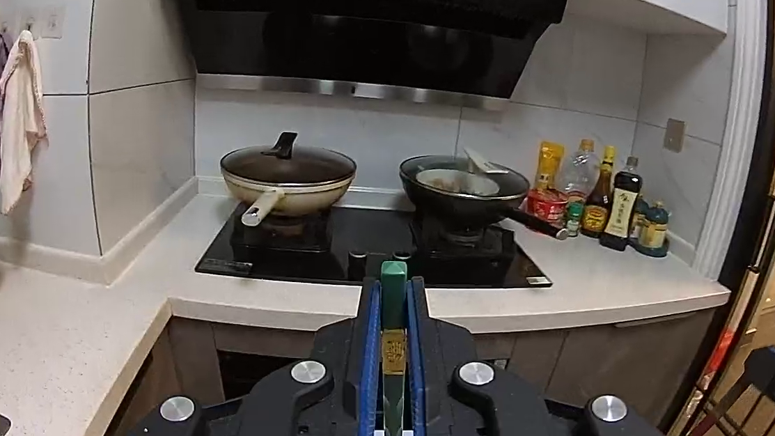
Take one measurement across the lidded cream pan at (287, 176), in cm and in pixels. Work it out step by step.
Physical size ≈ 18.1 cm
Edge pixels: (278, 139), (305, 216)
Size in pixels = sqrt((305 - 278)^2 + (216 - 139)^2) = 82 px
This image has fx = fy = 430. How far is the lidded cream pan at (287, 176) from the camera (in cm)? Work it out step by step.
Distance = focal length * physical size / size in pixels = 430 * 18.1 / 82 = 94.9 cm
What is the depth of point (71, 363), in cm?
44.7
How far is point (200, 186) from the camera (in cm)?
121.5
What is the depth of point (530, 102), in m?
1.269
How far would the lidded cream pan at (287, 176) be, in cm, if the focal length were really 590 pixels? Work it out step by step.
Distance = focal length * physical size / size in pixels = 590 * 18.1 / 82 = 130.2 cm
